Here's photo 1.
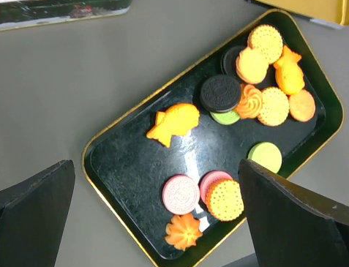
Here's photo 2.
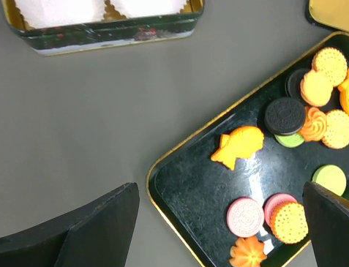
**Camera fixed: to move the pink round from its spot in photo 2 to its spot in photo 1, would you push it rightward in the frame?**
no

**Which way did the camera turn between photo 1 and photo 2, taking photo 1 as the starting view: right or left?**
left

